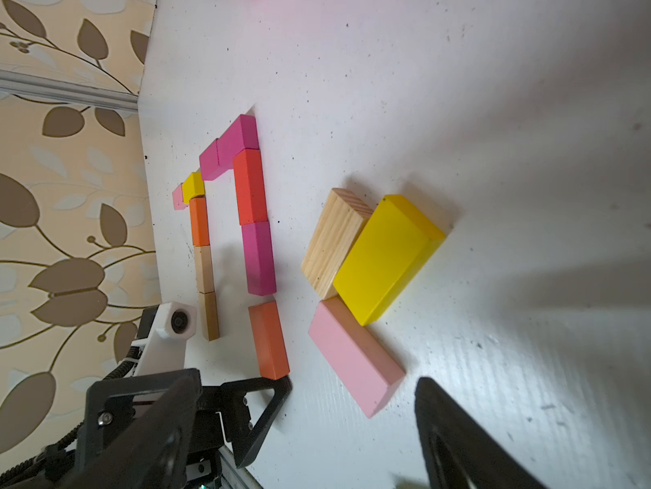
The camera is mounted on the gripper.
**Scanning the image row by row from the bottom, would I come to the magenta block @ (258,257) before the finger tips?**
no

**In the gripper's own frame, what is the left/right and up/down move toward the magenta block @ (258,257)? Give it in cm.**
left 3.5 cm, then down 2.6 cm

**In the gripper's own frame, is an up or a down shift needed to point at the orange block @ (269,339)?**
down

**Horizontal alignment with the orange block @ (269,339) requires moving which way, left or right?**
left

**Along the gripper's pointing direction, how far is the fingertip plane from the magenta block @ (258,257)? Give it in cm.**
13.6 cm

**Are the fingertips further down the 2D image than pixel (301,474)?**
no

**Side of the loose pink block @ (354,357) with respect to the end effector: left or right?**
right

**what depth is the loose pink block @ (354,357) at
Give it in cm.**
15.2 cm

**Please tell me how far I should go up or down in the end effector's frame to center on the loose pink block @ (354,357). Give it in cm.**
down 3.4 cm

